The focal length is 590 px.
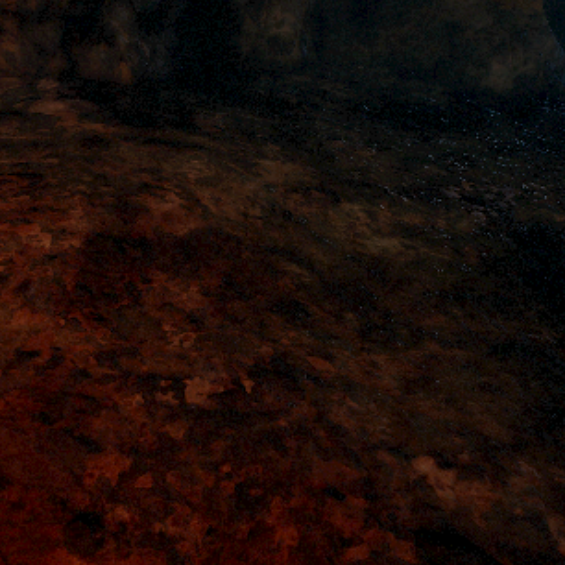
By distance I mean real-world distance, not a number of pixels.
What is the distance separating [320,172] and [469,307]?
79cm

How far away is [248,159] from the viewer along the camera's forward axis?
88.9 inches

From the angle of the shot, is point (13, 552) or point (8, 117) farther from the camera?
point (8, 117)

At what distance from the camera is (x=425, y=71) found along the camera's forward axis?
413 centimetres

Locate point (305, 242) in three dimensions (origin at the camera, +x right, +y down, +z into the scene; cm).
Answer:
(7, -15, 200)

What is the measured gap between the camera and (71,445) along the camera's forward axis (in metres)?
1.12

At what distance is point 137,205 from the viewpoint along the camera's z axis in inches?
72.6

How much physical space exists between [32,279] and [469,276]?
4.64 feet

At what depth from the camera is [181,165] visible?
2.11 metres

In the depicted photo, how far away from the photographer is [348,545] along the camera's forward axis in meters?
1.11

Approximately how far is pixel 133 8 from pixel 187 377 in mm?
2360

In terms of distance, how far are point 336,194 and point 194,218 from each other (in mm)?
629

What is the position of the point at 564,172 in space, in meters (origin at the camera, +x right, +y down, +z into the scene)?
(1.30, -0.54, 2.91)

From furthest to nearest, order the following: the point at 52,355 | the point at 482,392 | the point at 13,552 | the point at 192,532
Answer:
the point at 482,392
the point at 52,355
the point at 192,532
the point at 13,552

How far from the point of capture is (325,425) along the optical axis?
51.8 inches

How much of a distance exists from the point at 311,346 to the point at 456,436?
0.39m

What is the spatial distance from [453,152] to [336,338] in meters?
1.61

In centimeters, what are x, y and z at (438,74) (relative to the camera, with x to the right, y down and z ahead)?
(107, -147, 412)

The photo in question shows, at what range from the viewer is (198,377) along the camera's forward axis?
1335mm

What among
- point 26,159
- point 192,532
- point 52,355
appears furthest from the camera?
point 26,159

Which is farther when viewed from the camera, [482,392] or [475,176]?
[475,176]

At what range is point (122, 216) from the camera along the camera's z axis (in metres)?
1.78

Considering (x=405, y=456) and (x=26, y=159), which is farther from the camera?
(x=26, y=159)
